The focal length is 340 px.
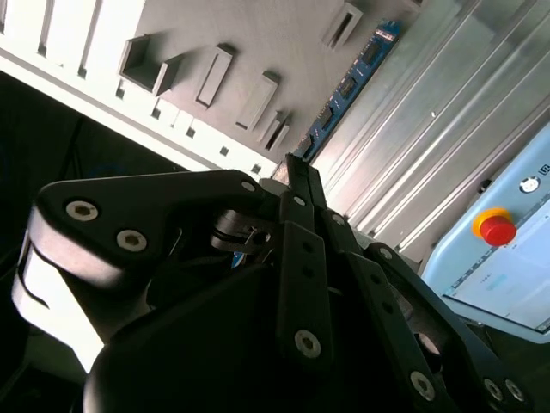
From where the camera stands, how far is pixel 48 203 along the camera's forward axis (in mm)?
71

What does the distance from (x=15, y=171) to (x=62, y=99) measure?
4.160ft

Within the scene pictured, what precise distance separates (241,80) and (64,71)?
18.0 centimetres

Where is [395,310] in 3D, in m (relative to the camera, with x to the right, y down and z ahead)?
(0.032, 0.028, 0.089)

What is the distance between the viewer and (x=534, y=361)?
6.089 ft

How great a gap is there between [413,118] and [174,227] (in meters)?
0.305

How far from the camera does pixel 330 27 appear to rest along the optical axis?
0.936 ft

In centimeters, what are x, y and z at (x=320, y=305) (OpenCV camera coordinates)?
(1.1, 2.4, 7.9)

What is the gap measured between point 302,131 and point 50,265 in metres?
0.294

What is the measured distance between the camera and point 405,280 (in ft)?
0.377

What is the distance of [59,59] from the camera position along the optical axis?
0.331 metres

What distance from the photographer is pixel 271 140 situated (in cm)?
33.1

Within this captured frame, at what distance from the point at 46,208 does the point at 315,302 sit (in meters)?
0.062

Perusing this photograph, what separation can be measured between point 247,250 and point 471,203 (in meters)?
0.320

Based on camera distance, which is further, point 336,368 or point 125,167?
point 125,167

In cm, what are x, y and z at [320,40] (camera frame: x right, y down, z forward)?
(4.1, -14.3, 29.7)

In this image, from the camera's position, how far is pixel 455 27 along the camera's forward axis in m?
0.290

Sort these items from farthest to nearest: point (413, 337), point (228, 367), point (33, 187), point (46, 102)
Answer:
point (33, 187), point (46, 102), point (413, 337), point (228, 367)

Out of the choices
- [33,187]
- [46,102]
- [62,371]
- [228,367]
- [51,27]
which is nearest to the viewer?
[228,367]

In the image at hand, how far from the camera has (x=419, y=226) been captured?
1.298ft

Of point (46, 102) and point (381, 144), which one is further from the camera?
point (46, 102)

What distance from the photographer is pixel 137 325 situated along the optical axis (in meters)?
0.063

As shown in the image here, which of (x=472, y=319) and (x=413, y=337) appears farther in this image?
(x=472, y=319)
